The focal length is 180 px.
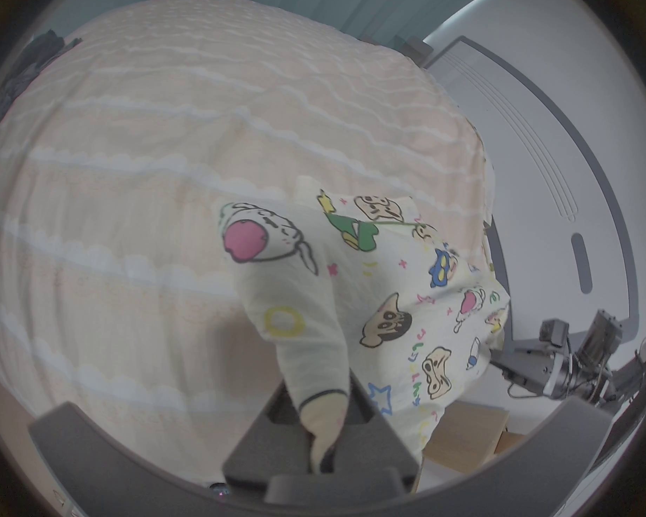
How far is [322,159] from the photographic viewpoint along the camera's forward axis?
0.580 ft

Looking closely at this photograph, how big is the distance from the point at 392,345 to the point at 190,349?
0.125 meters

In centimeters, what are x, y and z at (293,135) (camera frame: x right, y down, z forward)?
(-3.0, -12.8, 16.7)

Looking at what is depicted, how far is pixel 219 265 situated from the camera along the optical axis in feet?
0.355

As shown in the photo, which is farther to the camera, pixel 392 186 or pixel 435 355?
pixel 392 186

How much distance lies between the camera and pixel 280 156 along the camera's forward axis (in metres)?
0.153

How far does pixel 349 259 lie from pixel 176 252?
0.108 metres

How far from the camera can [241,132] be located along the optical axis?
0.138 meters

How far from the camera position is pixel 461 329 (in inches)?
5.37

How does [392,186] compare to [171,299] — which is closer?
[171,299]

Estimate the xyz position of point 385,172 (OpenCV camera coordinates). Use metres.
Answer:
(0.084, -0.115, 0.222)

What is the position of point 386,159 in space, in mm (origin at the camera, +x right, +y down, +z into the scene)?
(91, -140, 231)

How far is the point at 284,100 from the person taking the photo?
0.570 feet

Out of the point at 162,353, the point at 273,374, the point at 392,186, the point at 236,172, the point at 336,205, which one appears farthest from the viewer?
the point at 392,186

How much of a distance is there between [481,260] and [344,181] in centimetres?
30.3

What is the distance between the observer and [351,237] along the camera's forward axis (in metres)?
0.114

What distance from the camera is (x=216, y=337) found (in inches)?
3.75

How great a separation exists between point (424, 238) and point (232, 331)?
18.0 cm

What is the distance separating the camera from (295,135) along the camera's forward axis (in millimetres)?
168

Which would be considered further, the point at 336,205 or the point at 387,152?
the point at 387,152

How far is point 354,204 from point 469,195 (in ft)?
0.928

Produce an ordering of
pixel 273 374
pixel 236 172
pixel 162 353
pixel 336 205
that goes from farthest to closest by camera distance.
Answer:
pixel 336 205, pixel 236 172, pixel 273 374, pixel 162 353

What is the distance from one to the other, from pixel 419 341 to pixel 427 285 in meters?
0.048
